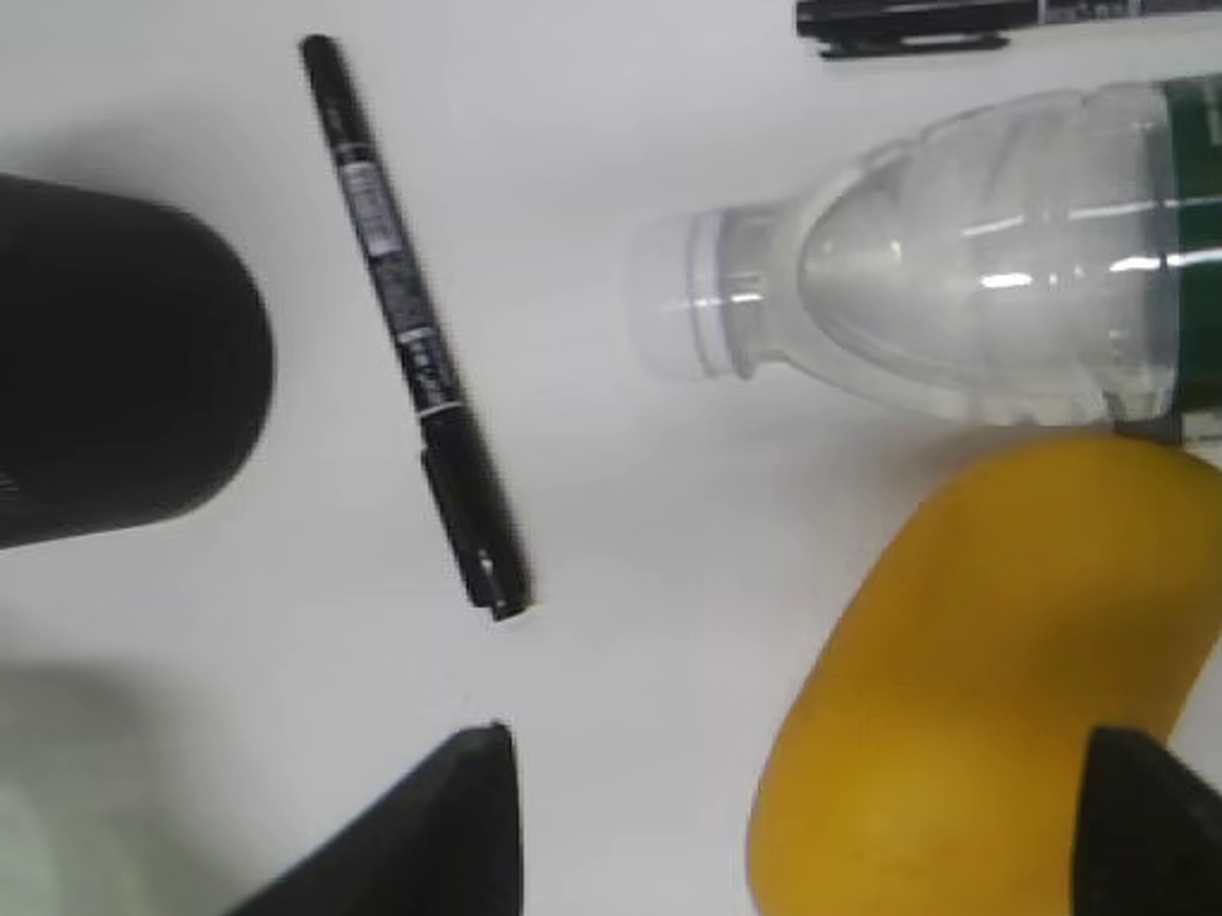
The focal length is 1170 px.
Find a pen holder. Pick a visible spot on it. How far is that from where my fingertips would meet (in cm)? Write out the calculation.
Where the fingertips would meet: at (792, 848), depth ≈ 12.0 cm
Pen holder: at (135, 336), depth ≈ 23.8 cm
Forward = object depth − fingertip depth = 23.8 − 12.0 = 11.8 cm
Right of the fingertips ≈ -12.9 cm
Down from the fingertips ≈ -6.8 cm
Straight-line distance = √(forward² + right² + down²) = √(11.8² + (-12.9)² + (-6.8)²) = 18.8 cm
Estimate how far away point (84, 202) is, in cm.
24.5
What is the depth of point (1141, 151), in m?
0.185
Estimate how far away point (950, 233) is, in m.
0.194
